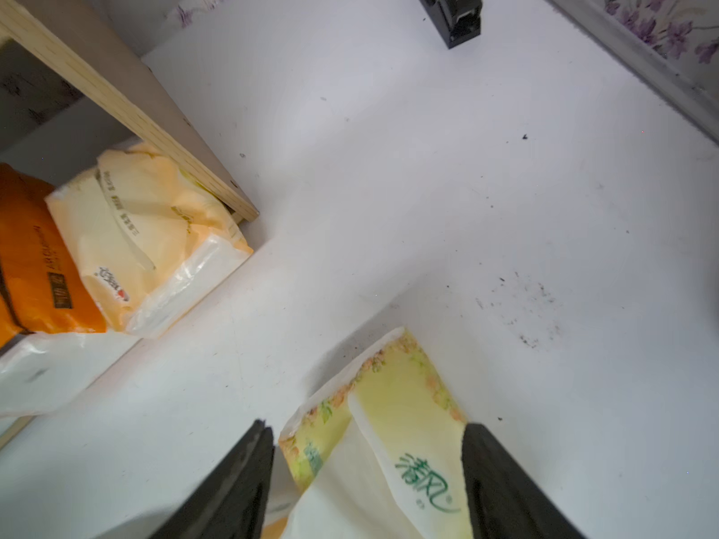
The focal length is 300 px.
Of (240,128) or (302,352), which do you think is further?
(240,128)

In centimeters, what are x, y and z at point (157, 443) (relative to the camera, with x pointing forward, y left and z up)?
(23.1, 15.4, -12.4)

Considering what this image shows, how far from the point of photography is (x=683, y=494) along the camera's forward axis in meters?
0.160

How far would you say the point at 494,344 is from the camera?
0.198 metres

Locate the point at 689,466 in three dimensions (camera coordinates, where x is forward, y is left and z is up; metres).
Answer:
(0.162, -0.178, -0.099)

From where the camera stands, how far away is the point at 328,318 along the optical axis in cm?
22.7

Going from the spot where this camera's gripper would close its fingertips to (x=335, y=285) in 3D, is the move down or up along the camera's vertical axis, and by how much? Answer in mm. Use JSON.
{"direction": "up", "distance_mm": 39}

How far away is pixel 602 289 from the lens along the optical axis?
0.193m

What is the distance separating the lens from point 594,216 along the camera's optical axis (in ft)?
0.675

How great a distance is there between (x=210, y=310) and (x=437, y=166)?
0.215 meters

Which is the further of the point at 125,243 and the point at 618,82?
the point at 618,82

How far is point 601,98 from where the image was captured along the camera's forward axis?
0.227 meters

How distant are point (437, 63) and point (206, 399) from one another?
1.069 feet

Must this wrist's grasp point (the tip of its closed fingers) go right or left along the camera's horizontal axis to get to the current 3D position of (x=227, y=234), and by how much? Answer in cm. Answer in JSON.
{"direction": "left", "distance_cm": 9.2}

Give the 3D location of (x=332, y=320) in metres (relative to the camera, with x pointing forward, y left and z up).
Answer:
(0.226, 0.020, -0.036)

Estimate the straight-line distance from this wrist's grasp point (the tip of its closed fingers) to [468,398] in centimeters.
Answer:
12.3

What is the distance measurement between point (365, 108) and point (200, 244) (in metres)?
0.179

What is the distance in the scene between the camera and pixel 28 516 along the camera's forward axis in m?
0.239

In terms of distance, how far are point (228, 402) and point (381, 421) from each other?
13.8 centimetres

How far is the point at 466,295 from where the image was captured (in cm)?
21.0

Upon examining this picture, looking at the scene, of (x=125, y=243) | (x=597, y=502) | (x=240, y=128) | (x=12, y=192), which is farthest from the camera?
(x=240, y=128)

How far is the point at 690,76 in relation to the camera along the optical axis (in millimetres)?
261

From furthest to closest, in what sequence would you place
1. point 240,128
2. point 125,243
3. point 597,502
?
point 240,128 → point 125,243 → point 597,502

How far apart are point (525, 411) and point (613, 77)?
0.240 metres

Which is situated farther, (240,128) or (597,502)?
(240,128)

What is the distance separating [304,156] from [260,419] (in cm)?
20.4

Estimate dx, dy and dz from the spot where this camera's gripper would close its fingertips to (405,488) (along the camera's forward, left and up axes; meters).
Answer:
(0.039, -0.020, -0.041)
